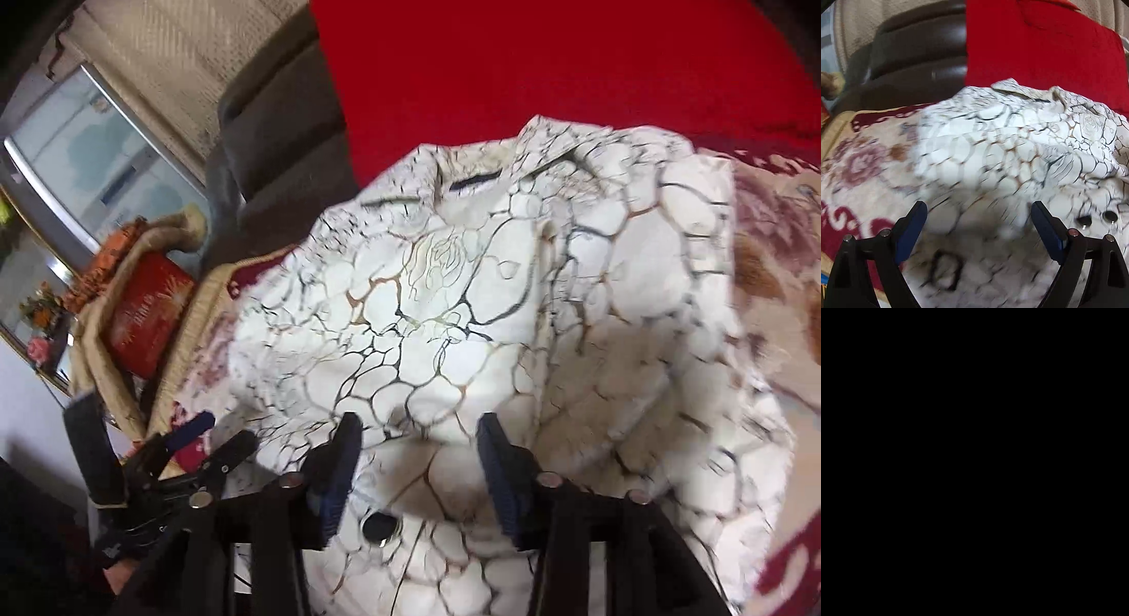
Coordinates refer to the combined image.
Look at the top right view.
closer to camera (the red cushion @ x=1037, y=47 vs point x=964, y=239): point x=964, y=239
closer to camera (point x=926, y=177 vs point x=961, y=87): point x=926, y=177
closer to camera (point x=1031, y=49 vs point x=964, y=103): point x=964, y=103
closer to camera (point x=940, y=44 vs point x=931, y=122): point x=931, y=122
